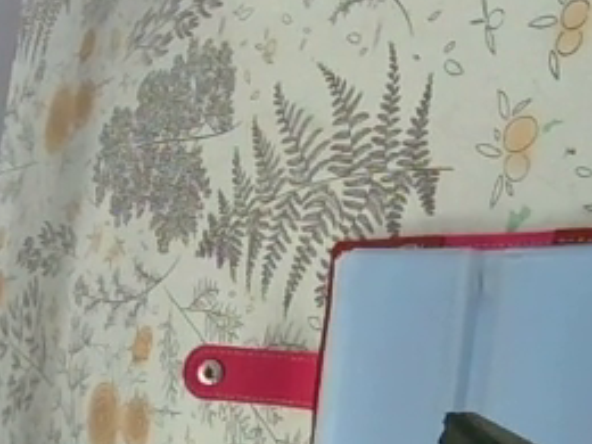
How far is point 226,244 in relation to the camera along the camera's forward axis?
0.440 m

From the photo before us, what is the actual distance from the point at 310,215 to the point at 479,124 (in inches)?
3.51

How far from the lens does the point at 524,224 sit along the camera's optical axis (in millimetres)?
302

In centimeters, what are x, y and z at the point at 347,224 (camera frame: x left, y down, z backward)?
(-1.8, 0.2, -37.1)

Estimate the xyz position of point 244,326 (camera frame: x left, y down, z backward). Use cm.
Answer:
(2.3, 4.4, -41.5)

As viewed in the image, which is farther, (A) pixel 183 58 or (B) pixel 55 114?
(B) pixel 55 114

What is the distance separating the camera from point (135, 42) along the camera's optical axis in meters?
0.554

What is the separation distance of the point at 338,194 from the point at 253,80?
9.0 centimetres

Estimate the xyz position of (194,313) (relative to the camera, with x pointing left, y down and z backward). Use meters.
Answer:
(0.048, 0.042, -0.453)

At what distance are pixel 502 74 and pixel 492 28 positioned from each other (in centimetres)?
1.6

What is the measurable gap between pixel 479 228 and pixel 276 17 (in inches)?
6.37

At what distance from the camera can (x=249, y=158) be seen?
0.435 metres

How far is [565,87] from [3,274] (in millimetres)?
487

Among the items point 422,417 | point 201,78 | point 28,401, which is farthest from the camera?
point 28,401

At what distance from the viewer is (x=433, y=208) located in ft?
1.103

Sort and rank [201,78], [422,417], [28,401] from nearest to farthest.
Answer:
[422,417] < [201,78] < [28,401]

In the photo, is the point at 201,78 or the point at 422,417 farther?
the point at 201,78

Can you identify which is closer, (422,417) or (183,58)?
(422,417)

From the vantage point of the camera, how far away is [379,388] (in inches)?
12.85

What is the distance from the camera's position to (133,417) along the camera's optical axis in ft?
1.594

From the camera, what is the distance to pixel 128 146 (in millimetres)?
540

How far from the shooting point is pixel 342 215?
0.376m
